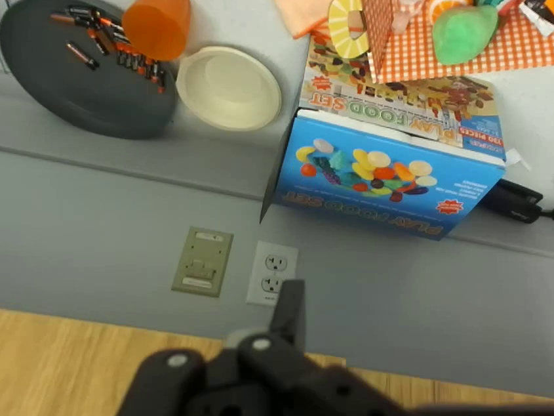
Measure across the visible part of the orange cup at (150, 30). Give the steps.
Physical span ≈ 7.9 cm
Endpoints: (124, 30), (189, 30)
Span in the image = 189 − 124 = 65 px
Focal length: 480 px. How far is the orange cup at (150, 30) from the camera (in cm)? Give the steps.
Depth = focal length × physical span / span in the image = 480 × 7.9 / 65 = 58.3 cm
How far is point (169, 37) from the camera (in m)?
0.61
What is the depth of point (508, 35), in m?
0.59
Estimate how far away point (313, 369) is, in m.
0.10
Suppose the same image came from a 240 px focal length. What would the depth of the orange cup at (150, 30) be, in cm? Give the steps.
Depth = focal length × physical span / span in the image = 240 × 7.9 / 65 = 29.2 cm
